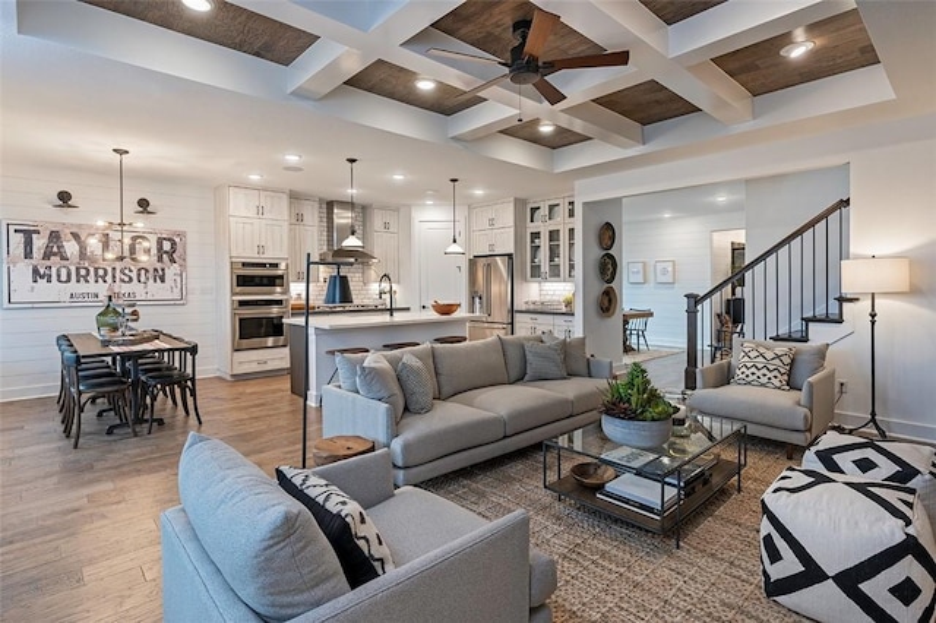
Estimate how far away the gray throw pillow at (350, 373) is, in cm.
339.1
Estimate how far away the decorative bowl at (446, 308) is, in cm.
629.3
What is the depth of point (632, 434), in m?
2.744
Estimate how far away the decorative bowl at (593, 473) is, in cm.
285.5
